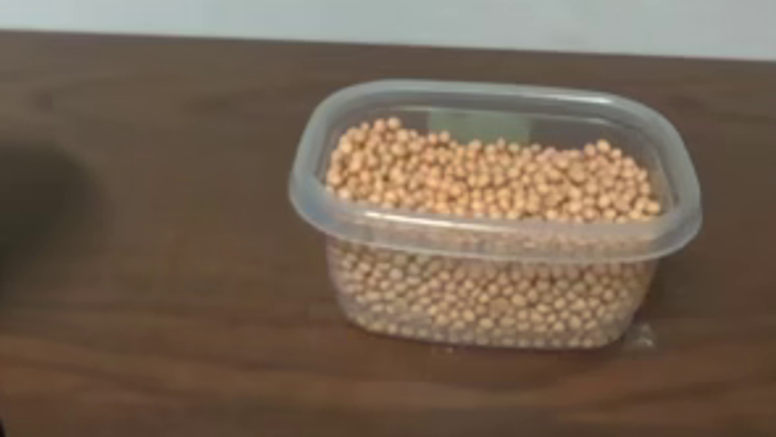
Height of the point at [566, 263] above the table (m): 0.05
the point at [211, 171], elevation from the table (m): 0.00
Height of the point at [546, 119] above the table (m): 0.06
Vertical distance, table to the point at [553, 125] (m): 0.06
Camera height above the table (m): 0.24
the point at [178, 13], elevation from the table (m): 0.02
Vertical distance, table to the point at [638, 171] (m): 0.06
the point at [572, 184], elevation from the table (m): 0.05
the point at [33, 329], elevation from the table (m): 0.00
